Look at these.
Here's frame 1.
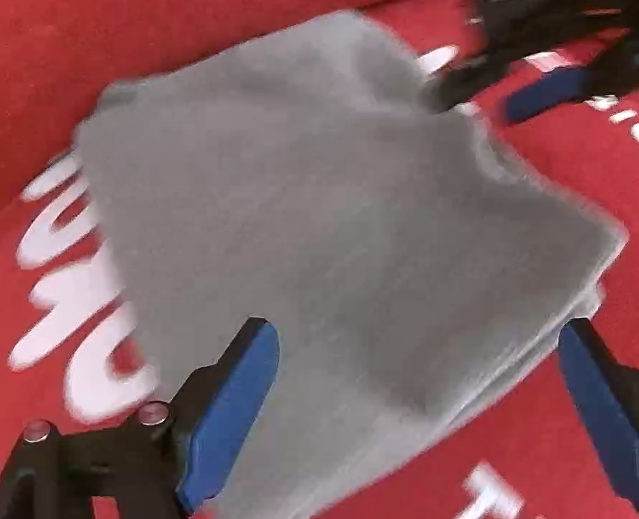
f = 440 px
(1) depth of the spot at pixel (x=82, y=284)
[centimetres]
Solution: ~26 centimetres.
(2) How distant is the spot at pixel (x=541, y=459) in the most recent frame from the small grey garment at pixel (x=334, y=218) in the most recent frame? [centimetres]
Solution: ~16 centimetres.
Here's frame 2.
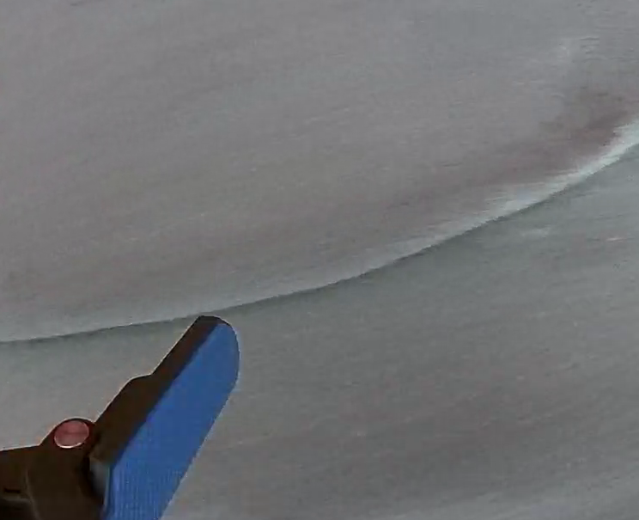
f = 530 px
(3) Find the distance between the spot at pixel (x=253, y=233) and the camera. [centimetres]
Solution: ~17 centimetres.
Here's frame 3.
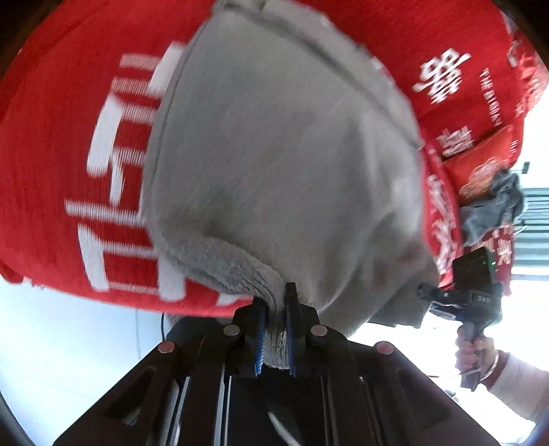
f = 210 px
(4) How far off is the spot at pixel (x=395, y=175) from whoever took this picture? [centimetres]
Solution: ~23 centimetres.
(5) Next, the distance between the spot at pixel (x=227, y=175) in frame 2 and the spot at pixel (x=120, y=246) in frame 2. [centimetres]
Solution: ~5 centimetres.
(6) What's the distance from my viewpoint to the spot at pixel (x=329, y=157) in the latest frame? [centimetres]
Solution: ~17 centimetres.
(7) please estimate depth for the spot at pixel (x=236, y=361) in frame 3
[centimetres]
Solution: ~7 centimetres.
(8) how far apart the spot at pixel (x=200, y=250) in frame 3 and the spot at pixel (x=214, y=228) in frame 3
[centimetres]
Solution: ~2 centimetres.
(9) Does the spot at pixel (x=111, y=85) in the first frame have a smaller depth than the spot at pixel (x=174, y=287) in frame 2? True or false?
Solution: False.
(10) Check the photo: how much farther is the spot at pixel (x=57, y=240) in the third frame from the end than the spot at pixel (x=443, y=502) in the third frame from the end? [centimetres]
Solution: ~11 centimetres.
